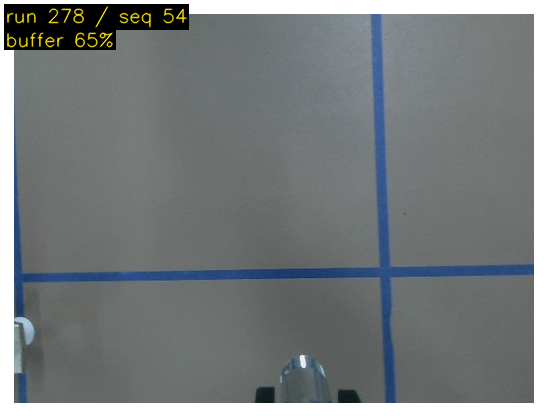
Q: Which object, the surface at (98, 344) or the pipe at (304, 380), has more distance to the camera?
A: surface at (98, 344)
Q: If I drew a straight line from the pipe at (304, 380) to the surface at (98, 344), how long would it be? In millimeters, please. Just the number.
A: 322
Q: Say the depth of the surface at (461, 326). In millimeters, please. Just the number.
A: 360
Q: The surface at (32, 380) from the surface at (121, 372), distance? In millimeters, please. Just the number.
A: 105
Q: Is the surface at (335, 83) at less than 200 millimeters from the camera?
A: no
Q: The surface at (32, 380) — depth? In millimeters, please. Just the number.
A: 409
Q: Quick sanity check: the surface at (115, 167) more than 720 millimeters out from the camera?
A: no
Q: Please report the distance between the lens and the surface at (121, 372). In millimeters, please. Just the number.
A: 397
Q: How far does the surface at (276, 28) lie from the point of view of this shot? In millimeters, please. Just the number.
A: 382
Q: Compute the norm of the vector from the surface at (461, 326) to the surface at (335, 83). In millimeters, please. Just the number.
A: 268
